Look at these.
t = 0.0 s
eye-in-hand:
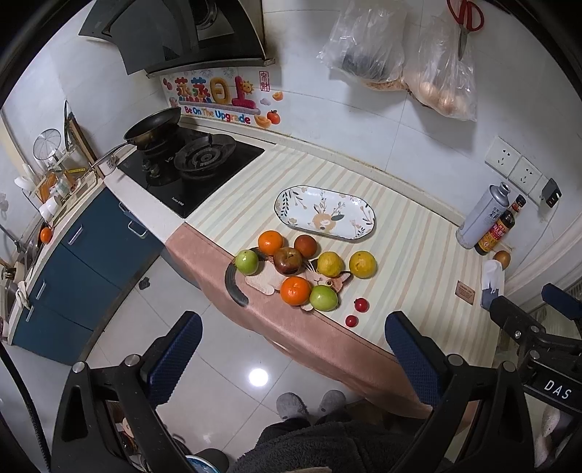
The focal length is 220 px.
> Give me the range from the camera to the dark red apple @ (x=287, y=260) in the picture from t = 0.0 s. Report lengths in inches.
That's 19.2 in.
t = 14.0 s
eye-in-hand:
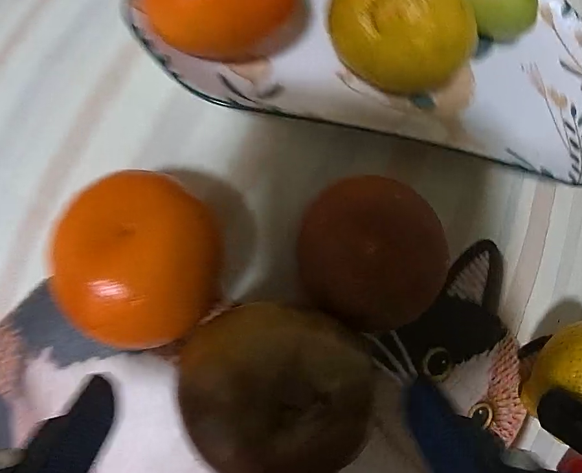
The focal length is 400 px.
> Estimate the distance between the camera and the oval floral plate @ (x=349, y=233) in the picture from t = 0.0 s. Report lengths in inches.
Looks like 22.8 in.
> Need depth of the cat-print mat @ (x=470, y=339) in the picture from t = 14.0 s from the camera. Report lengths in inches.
It's 6.7 in away.
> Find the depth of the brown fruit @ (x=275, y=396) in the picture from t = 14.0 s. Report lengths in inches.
Depth: 4.0 in.
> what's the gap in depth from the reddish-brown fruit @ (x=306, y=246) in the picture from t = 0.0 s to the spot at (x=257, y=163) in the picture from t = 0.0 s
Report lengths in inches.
Roughly 9.3 in.
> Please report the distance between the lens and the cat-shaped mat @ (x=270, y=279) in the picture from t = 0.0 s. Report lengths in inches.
20.6 in or so.
